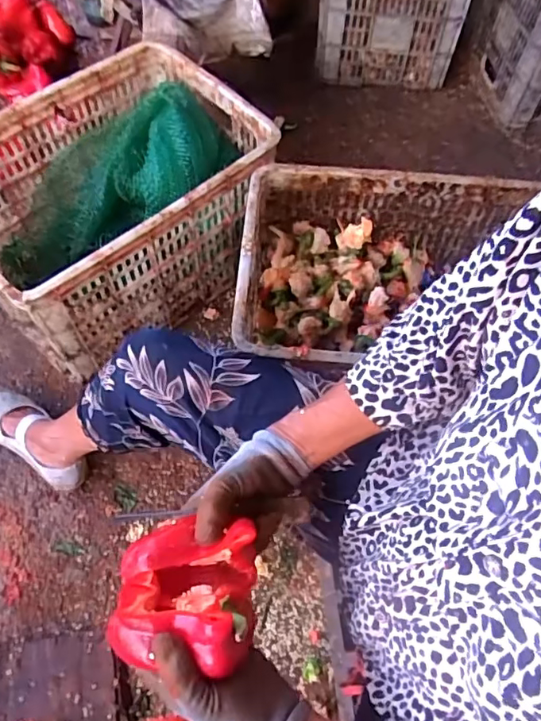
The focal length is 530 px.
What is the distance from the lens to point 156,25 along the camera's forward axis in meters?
1.067

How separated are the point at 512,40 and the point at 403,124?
0.288m

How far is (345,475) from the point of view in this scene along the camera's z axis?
0.533m

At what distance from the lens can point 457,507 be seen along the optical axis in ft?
1.125

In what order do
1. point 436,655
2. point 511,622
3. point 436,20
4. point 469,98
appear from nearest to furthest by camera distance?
point 511,622 → point 436,655 → point 436,20 → point 469,98

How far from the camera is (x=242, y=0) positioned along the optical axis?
115.5 cm

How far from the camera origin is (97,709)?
72.3 centimetres

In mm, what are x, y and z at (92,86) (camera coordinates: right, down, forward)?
(-313, -482, 1004)

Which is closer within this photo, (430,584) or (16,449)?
(430,584)

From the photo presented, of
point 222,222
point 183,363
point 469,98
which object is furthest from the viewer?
point 469,98

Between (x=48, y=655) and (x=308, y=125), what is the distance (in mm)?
1241

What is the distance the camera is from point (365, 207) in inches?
36.60

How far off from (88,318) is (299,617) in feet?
1.896

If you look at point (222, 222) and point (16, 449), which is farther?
point (222, 222)

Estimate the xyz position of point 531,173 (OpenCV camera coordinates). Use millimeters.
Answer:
(647, -456, 1327)

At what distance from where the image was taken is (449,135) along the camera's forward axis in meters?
1.356

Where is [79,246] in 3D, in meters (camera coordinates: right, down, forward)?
(-0.362, -0.214, 1.062)

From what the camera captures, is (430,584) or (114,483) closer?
(430,584)

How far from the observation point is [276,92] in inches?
56.71

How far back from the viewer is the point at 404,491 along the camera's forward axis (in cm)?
47.2

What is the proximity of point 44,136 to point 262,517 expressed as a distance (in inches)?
33.17

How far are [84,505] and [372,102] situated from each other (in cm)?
120.7

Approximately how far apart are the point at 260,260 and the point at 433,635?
0.733 metres
